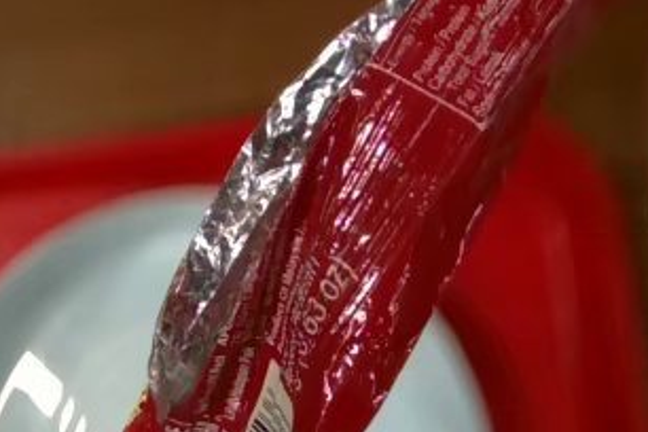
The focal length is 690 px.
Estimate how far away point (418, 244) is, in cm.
7.6
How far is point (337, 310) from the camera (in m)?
0.075
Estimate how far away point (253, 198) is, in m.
0.084
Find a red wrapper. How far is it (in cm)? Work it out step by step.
Pixel: (414, 147)
Opposite edges: (312, 141), (465, 238)
Size in the image = sqrt((465 - 312)^2 + (238 - 141)^2) = 181 px
Physical size ≈ 2.1 cm
Depth = focal length * physical size / size in the image = 690 * 2.1 / 181 = 8.0 cm
